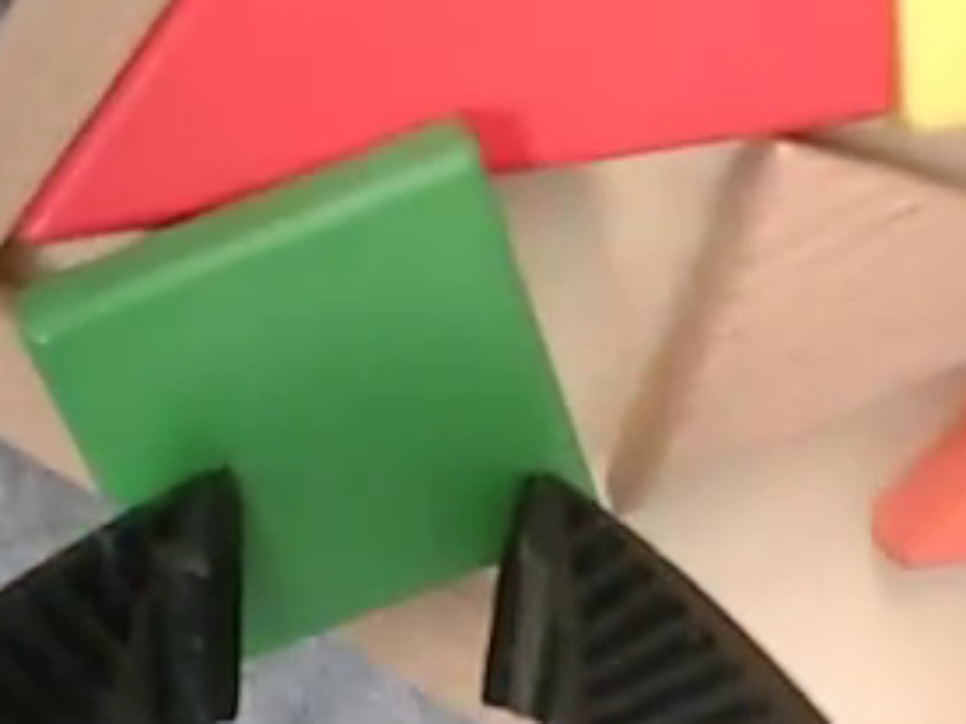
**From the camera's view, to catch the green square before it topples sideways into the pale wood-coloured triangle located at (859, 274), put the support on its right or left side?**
right

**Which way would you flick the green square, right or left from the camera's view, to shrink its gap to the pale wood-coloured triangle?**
right

